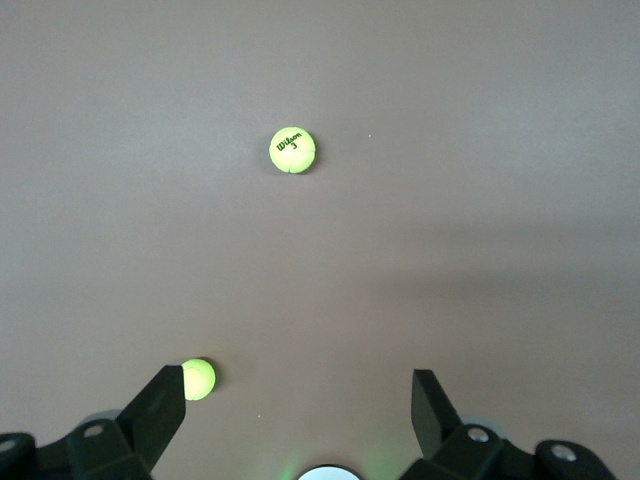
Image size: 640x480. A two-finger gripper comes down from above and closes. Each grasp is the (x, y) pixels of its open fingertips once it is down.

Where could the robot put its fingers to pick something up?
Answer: [[278, 174], [308, 126]]

